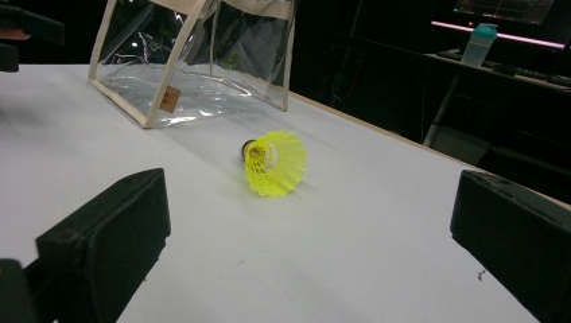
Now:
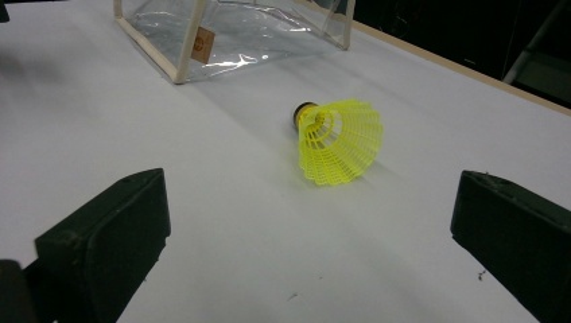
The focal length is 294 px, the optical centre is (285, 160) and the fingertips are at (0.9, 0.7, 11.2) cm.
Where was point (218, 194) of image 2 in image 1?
[183, 202]
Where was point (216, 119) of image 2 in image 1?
[179, 153]
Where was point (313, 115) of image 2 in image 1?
[255, 148]
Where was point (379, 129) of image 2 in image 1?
[303, 154]
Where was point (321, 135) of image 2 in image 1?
[263, 164]
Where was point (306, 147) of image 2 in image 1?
[252, 172]
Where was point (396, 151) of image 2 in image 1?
[322, 177]
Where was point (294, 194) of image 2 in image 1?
[242, 202]
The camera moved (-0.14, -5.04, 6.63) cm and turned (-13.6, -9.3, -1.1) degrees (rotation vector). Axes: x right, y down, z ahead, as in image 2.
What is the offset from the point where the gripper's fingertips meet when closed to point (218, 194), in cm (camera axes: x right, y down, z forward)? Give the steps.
Match in image 1: (183, 202)
Lens distortion: small
Corrected for the turn = (183, 202) rotated by (13.6, 9.3, 1.1) degrees = (234, 130)
Parallax in y = 130 - 194 = -64 px
Pixels from centre = 130 - 160 = -30 px
Depth = (focal length * move down - pixels from centre * move ahead) / parallax = (294 * (-5.04) - (-30) * 6.63) / (-64) = (-1481.76 - (-198.9)) / (-64) = -1282.86 / (-64) = 20.0 cm
Right of the camera = (x - centre x) * depth / focal length = (218 - 285) * 20.0 / 294 = -4.6 cm
Down from the camera = (y - centre y) * depth / focal length = (194 - 160) * 20.0 / 294 = 2.3 cm
From the fingertips = (right, down, depth) - fingertips = (-4.6, 2.3, 20.0) - (0.9, 0.7, 11.2) = (-5.5, 1.6, 8.8) cm
Between the fingers? no
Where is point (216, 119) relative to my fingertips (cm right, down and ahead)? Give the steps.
Match in image 1: (179, 153)
Lens distortion: small
Corrected for the turn = (179, 153) rotated by (13.6, 9.3, 1.1) degrees = (229, 82)
Parallax in y = 82 - 119 = -37 px
Pixels from centre = 82 - 160 = -78 px
Depth = (focal length * move down - pixels from centre * move ahead) / parallax = (294 * (-5.04) - (-78) * 6.63) / (-37) = (-1481.76 - (-517.14)) / (-37) = -964.62 / (-37) = 26.1 cm
Right of the camera = (x - centre x) * depth / focal length = (216 - 285) * 26.1 / 294 = -6.1 cm
Down from the camera = (y - centre y) * depth / focal length = (119 - 160) * 26.1 / 294 = -3.6 cm
From the fingertips = (right, down, depth) - fingertips = (-6.1, -3.6, 26.1) - (0.9, 0.7, 11.2) = (-7.0, -4.3, 14.9) cm
Between the fingers? no
